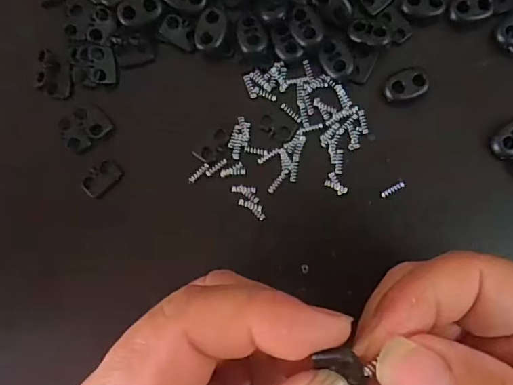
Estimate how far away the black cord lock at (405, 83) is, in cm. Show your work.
Endpoints: (383, 86), (429, 86)
Real span ~ 2.1 cm
Span in the image = 429 - 383 = 46 px
Focal length ~ 460 px
Distance from the camera = focal length * real span / span in the image = 460 * 2.1 / 46 = 21.0 cm
